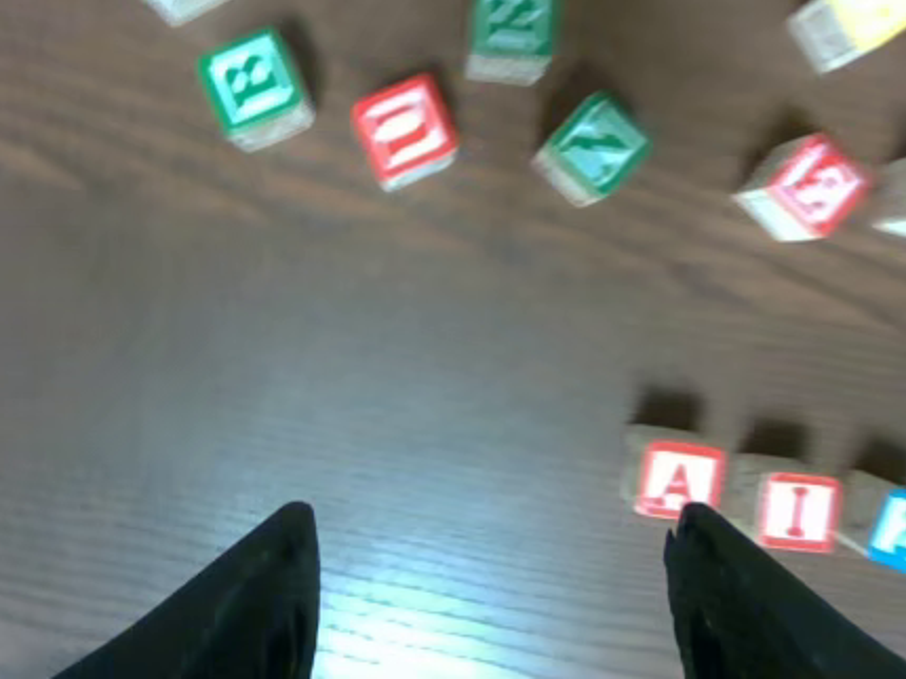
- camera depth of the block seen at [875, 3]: 10 inches.
